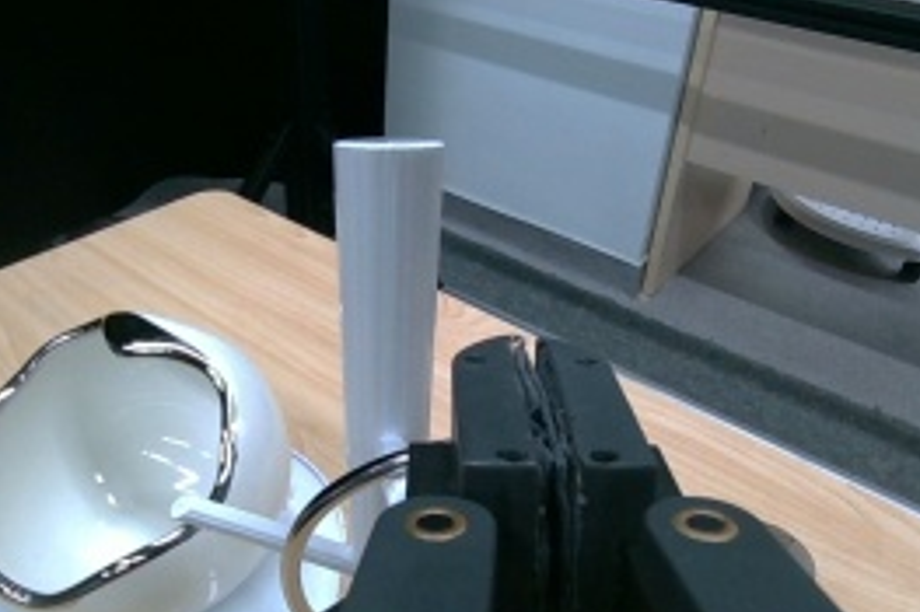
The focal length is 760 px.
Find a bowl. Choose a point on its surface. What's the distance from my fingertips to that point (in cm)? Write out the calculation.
Where the fingertips would meet: pixel (517, 397), depth ≈ 11.2 cm
Bowl: pixel (131, 421), depth ≈ 36.2 cm
Forward = object depth − fingertip depth = 36.2 − 11.2 = 25.0 cm
Right of the fingertips ≈ -16.4 cm
Down from the fingertips ≈ 2.6 cm
Total distance = √(forward² + right² + down²) = √(25.0² + (-16.4)² + 2.6²) = 30.0 cm
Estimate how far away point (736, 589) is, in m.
0.061
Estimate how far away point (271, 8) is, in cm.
157.8
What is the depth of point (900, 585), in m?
0.381
